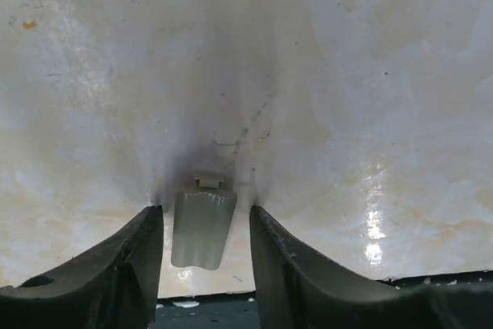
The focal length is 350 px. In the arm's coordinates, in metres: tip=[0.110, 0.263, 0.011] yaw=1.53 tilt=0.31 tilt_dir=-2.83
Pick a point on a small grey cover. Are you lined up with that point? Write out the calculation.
Small grey cover: at (200, 234)
Spot straight below the gripper: (204, 212)
Gap right in the image ~ -0.001 m
Gap up in the image ~ -0.009 m
Image right, in the arm's axes = (cos(yaw), sin(yaw)) = (cos(1.53), sin(1.53)) = (0.041, 0.999)
Image up, in the arm's axes = (-sin(yaw), cos(yaw)) = (-0.999, 0.041)
Move = gap right * image right + gap up * image up = -0.001 * (0.041, 0.999) + (-0.009) * (-0.999, 0.041) = (0.009, -0.001) m
Goal = tip + move = (0.110, 0.263) + (0.009, -0.001) = (0.119, 0.262) m
Length of the move = sqrt(0.009**2 + (-0.001)**2) = 0.009 m
Lined up (within 0.02 m)? 0.009 < 0.02, so yes
